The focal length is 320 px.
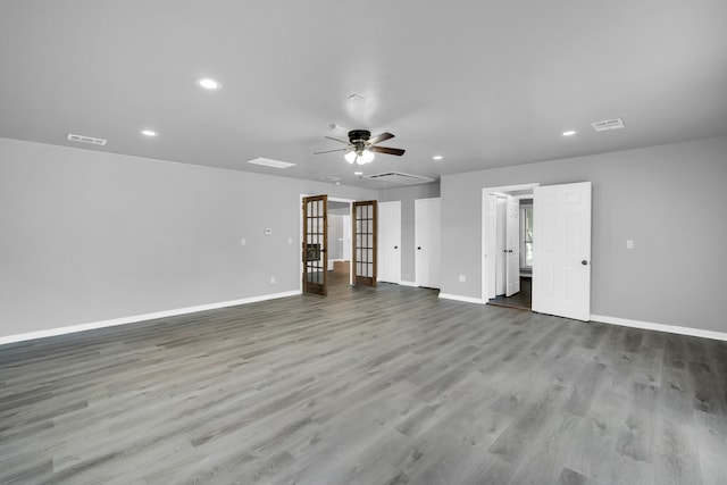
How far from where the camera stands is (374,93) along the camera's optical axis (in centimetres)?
279

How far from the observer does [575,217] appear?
5059 mm

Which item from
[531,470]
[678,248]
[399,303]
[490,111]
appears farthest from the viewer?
[399,303]

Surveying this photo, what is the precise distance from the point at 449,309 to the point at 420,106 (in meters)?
3.82

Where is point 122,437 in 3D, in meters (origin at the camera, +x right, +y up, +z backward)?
(-1.67, -1.35, -2.22)

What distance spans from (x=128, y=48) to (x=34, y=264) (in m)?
3.89

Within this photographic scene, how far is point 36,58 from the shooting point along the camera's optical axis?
87.9 inches

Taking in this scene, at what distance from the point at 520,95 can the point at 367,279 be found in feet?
20.3

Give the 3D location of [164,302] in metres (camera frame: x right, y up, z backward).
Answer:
(-3.33, -1.01, -5.38)

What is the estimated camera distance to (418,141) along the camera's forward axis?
4.27 meters

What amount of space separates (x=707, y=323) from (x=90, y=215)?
8.63 m

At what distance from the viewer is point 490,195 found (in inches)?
249

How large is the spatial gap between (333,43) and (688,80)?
2.82m

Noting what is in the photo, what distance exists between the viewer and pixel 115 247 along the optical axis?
490 centimetres

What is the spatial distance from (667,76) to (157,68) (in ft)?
12.8

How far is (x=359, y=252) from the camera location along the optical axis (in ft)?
30.1

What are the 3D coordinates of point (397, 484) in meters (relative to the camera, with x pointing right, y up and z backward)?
(0.19, -1.35, -1.79)

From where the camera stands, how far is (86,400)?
273 centimetres

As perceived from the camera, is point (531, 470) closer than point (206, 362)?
Yes

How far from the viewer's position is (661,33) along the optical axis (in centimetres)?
197

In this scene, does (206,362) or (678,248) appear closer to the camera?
(206,362)

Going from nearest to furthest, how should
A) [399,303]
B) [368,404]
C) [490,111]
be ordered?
[368,404] < [490,111] < [399,303]

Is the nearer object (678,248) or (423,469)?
(423,469)
